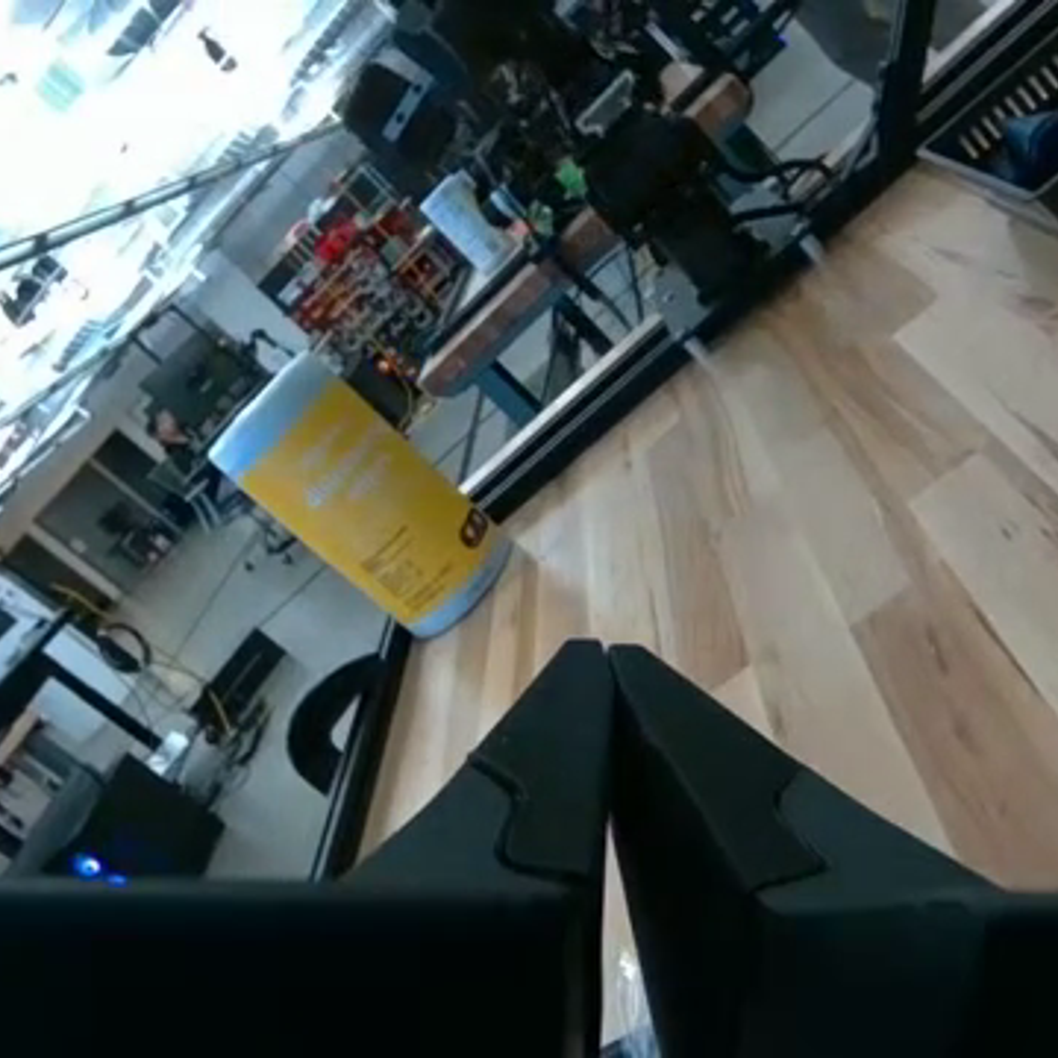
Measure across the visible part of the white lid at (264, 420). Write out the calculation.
Physical size ≈ 10.0 cm
Edges: (220, 465), (322, 364)
Size in the image = √((322 - 220)² + (465 - 364)²) = 144 px
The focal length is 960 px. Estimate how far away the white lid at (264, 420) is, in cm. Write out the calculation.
Depth = focal length · physical size / size in the image = 960 · 10.0 / 144 = 66.7 cm
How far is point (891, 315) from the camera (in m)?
0.53
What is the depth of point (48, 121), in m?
4.86
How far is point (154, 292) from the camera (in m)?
5.16
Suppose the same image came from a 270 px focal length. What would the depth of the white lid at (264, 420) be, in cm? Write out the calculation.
Depth = focal length · physical size / size in the image = 270 · 10.0 / 144 = 18.8 cm
